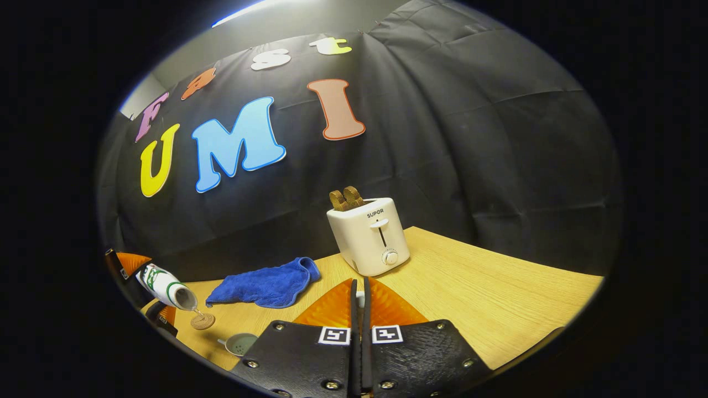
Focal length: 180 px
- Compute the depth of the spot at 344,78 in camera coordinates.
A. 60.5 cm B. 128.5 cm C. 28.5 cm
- A. 60.5 cm
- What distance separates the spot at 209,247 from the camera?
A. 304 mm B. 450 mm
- B. 450 mm
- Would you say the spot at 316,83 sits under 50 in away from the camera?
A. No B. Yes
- B. Yes
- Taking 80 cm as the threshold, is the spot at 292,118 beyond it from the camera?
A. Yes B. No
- B. No
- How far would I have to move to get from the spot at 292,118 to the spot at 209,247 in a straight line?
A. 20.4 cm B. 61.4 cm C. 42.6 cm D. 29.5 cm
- B. 61.4 cm
